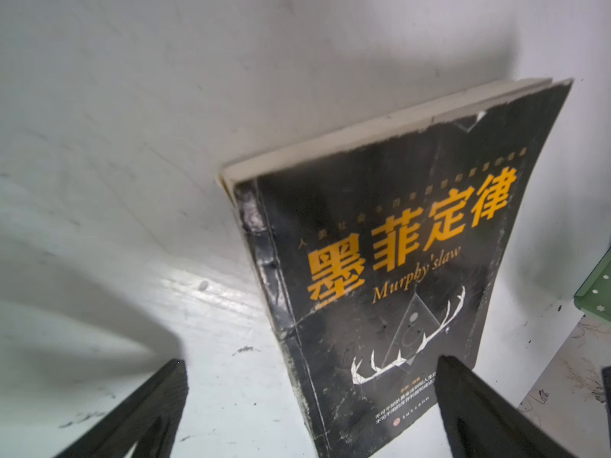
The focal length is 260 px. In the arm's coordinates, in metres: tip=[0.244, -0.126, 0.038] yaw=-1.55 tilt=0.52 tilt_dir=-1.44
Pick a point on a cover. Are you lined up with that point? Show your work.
Cover: pixel (387, 278)
Going straight down, the gripper lands at: (298, 345)
Offset right in the picture ≈ 0.043 m
Offset up in the picture ≈ 0.018 m
Picture right, in the arm's axes = (cos(yaw), sin(yaw)) = (cos(-1.55), sin(-1.55)) = (0.021, -1.000)
Picture up, in the arm's axes = (-sin(yaw), cos(yaw)) = (1.000, 0.021)
Move = offset right * picture right + offset up * picture up = 0.043 * (0.021, -1.000) + 0.018 * (1.000, 0.021) = (0.019, -0.043) m
New position = tip + move = (0.244, -0.126) + (0.019, -0.043) = (0.263, -0.169) m
Length of the move = sqrt(0.019^2 + (-0.043)^2) = 0.047 m
Lined up (within 0.02 m)? 0.047 >= 0.02, so no
